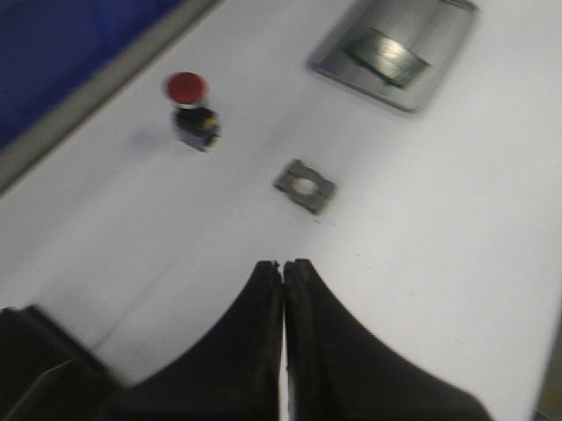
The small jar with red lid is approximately 3.7 centimeters in width.
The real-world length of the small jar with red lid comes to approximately 8.5 centimeters.
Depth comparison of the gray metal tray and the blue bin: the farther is the gray metal tray.
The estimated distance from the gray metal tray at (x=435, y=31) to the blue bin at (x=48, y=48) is 46.3 centimeters.
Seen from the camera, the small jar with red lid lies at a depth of 43.3 centimeters.
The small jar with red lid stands 8.0 centimeters high.
